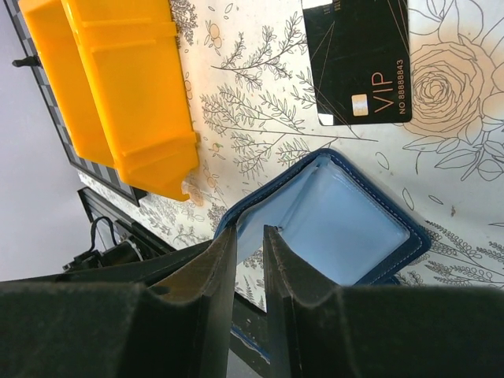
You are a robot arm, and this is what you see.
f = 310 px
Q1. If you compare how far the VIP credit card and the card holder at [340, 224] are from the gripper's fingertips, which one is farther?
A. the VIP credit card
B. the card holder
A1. A.

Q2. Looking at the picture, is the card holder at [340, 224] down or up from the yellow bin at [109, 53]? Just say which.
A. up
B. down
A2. B.

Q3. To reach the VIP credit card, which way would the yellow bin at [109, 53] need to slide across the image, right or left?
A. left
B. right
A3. B.

